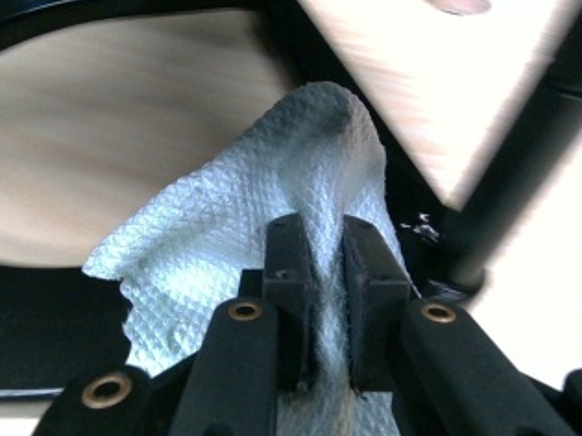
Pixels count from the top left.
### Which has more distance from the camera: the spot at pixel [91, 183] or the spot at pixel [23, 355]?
The spot at pixel [91, 183]

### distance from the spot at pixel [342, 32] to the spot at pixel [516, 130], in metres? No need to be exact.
0.18m

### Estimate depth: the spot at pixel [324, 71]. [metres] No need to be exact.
0.21m

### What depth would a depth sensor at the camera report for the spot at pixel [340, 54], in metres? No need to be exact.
0.23m

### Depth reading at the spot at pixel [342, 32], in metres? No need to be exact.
0.25m

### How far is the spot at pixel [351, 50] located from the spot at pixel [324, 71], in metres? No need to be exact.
0.03m

